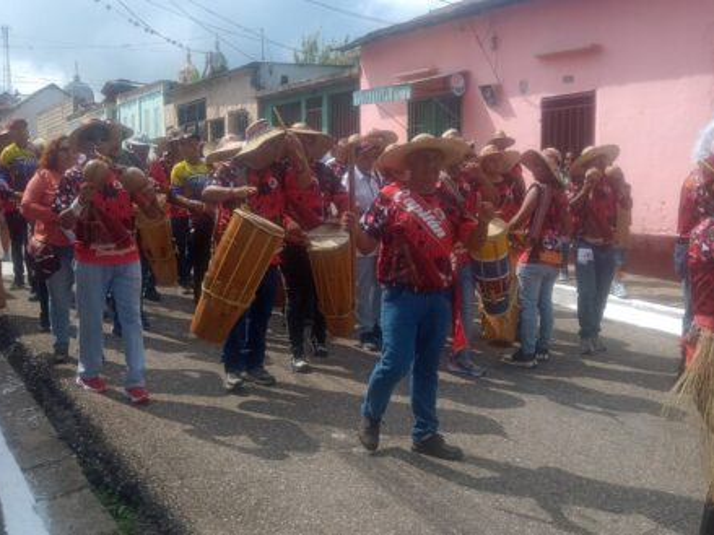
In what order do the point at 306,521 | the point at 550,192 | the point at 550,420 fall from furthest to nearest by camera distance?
the point at 550,192 → the point at 550,420 → the point at 306,521

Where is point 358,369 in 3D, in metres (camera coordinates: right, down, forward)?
(0.01, 0.80, 7.08)

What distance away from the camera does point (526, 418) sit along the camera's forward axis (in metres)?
5.75

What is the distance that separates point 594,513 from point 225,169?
3693mm

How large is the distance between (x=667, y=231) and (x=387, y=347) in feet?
27.3

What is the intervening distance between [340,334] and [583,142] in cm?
891

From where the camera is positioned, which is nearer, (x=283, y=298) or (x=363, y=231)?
(x=363, y=231)

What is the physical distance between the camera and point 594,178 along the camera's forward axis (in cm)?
747

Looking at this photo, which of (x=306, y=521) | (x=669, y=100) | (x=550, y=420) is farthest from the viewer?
(x=669, y=100)

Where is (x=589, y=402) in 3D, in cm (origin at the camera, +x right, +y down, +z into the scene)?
(160, 93, 617)

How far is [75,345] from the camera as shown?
7.78 m

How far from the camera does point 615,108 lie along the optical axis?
42.6 feet

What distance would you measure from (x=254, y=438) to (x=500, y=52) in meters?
11.6

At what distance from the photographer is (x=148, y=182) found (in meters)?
6.10

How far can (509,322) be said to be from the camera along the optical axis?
7370 mm

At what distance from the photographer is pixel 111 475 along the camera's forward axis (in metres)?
4.78

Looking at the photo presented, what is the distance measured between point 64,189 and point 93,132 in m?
0.53

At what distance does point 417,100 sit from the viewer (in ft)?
58.3

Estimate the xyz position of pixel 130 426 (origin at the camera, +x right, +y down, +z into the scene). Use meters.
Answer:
(-1.36, 0.96, 5.51)

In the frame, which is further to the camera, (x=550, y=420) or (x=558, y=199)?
(x=558, y=199)

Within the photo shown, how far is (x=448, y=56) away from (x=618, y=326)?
932 centimetres

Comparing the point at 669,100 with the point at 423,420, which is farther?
the point at 669,100

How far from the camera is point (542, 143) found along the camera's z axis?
14.6 m
